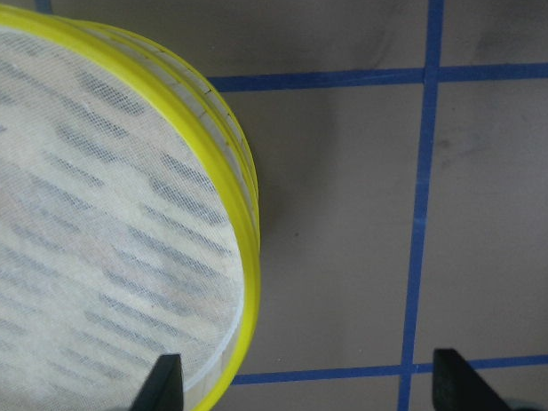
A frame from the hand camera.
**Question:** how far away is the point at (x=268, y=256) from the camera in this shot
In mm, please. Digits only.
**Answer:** 309

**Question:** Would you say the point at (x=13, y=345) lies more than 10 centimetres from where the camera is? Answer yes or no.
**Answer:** Yes.

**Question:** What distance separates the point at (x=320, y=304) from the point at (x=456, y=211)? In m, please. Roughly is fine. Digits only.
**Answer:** 0.12

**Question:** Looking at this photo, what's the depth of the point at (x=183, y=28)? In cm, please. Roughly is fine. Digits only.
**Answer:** 26

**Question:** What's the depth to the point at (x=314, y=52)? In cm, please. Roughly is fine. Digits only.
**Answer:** 26

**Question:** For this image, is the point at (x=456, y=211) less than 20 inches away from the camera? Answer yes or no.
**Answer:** Yes.

